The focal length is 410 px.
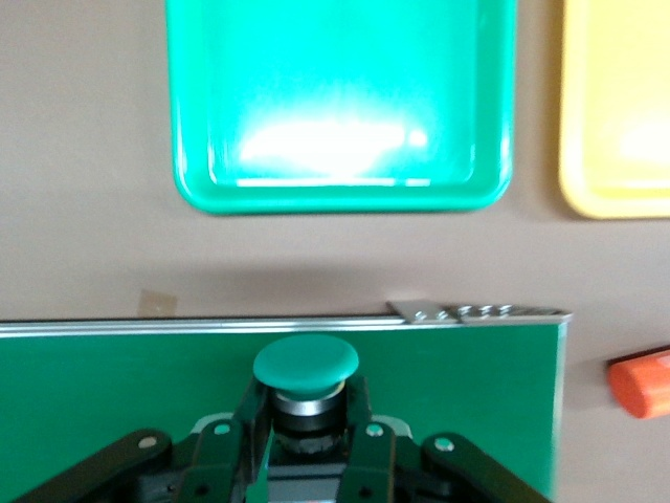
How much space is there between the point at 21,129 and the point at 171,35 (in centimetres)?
14.0

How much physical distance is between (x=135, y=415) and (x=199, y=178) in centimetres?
17.0

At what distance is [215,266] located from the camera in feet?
1.072

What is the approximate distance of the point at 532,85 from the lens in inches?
12.82

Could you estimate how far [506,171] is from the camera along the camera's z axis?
12.14 inches

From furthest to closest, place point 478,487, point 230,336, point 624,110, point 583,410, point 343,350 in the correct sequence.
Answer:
point 583,410 → point 624,110 → point 230,336 → point 343,350 → point 478,487

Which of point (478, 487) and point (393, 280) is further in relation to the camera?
point (393, 280)

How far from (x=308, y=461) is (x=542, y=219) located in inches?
11.44

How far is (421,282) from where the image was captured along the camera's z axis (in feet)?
1.109

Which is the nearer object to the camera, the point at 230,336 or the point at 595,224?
the point at 230,336

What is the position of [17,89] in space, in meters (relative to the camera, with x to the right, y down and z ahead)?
(-0.243, -0.124, 0.304)

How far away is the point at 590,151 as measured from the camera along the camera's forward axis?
1.095 ft

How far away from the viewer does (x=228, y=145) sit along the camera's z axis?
316 millimetres

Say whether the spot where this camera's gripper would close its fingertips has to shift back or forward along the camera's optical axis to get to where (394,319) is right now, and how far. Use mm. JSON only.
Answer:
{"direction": "forward", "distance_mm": 114}

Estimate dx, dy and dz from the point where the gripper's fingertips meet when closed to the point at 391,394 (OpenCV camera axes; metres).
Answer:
(0.047, 0.036, 0.109)

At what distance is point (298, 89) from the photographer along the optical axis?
315 mm

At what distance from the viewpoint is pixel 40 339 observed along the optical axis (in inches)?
10.01

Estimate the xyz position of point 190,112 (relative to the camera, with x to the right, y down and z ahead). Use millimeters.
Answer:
(-109, -103, 296)

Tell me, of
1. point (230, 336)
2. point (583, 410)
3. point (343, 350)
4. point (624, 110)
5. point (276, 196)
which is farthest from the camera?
point (583, 410)

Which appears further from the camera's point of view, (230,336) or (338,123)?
(338,123)

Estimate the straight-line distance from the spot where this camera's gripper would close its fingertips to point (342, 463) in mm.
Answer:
34

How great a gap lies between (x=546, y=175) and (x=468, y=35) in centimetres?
13.0

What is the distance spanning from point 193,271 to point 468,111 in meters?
0.256

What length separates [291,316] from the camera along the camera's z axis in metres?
0.335

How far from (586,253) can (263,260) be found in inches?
10.78

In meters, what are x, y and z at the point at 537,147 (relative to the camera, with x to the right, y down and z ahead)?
(0.164, -0.087, 0.331)

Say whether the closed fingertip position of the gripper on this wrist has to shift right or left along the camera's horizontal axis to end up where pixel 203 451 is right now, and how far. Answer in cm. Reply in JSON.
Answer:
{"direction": "left", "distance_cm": 2.5}
